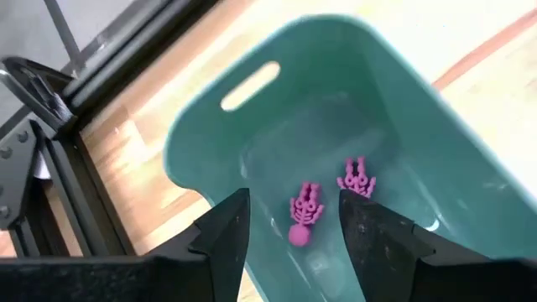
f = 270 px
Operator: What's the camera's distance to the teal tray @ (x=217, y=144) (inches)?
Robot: That's 5.6 in.
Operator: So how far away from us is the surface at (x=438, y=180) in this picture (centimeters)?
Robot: 12.7 cm.
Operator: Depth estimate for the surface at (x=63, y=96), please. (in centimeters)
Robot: 20.1 cm, roughly.
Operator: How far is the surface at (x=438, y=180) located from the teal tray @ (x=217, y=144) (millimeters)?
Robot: It's about 109 mm.
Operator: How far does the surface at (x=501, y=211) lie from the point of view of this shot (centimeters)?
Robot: 9.2 cm from the camera.
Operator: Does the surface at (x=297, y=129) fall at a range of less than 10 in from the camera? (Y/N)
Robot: Y
